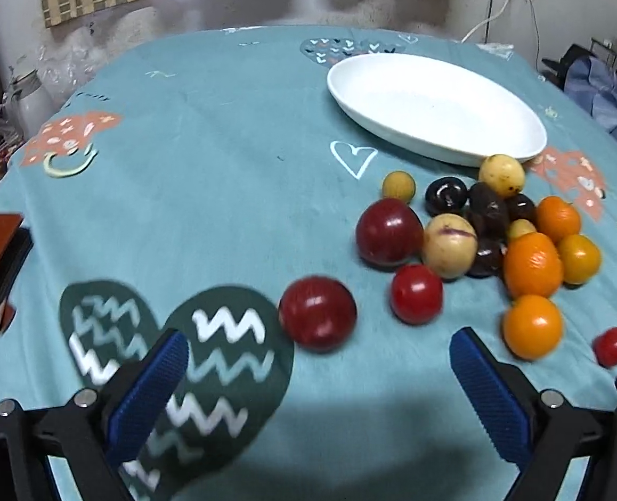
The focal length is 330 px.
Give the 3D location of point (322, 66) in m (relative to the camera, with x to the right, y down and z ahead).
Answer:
(0.018, -0.257, 0.408)

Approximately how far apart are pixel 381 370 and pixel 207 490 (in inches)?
4.18

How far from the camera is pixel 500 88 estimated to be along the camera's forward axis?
1.139 feet

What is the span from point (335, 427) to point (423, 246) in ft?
0.380

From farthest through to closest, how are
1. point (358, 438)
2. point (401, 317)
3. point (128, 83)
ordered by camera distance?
point (128, 83), point (401, 317), point (358, 438)

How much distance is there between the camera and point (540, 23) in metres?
0.835

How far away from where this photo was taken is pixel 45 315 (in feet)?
0.544

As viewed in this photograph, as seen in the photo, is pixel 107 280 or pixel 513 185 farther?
pixel 513 185

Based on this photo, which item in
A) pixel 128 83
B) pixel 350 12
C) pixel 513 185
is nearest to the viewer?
pixel 513 185

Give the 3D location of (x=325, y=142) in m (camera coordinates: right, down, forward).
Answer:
(0.015, -0.097, 0.284)

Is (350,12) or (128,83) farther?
(350,12)

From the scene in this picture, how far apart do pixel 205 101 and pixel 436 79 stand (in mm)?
304

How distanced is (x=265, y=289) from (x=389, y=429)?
0.104m

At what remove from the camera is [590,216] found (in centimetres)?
23.3

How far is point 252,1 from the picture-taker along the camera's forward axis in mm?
843

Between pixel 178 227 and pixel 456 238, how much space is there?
0.597 feet

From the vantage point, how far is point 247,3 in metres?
0.847

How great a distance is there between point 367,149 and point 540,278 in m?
0.182

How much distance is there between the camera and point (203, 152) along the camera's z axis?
0.891 ft

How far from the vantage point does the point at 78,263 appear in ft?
0.614

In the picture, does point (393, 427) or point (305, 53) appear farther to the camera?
point (305, 53)

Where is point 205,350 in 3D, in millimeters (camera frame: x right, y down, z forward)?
(-54, 53, 162)

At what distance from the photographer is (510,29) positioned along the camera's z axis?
88.2 cm
